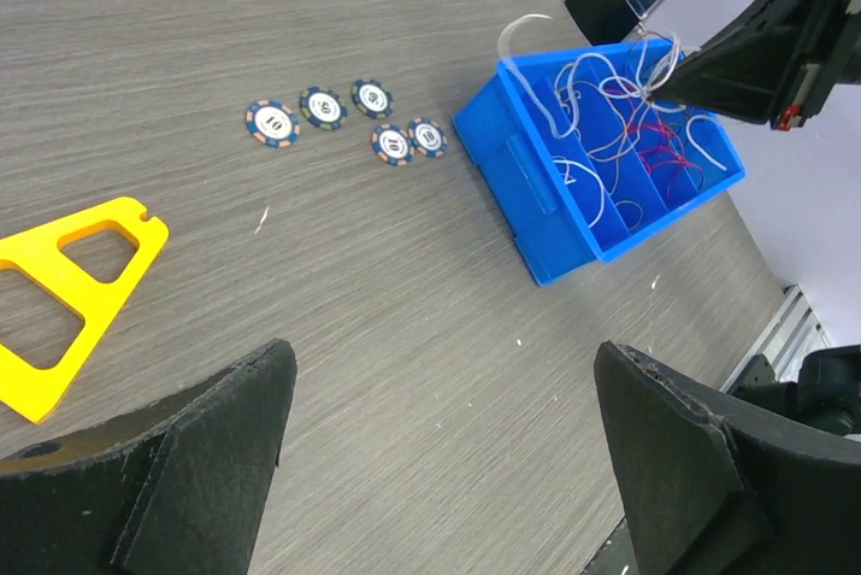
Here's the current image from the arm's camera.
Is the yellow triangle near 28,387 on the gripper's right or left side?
left
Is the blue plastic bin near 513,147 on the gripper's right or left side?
right
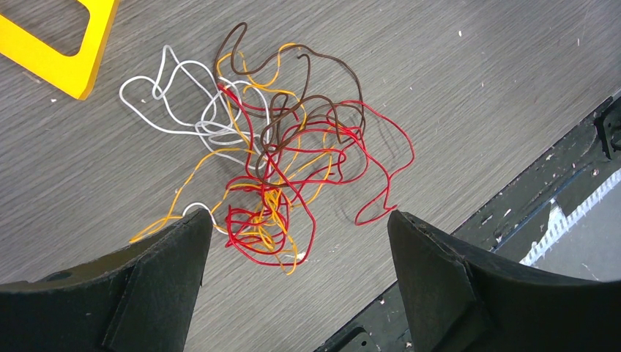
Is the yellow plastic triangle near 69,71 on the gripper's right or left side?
left
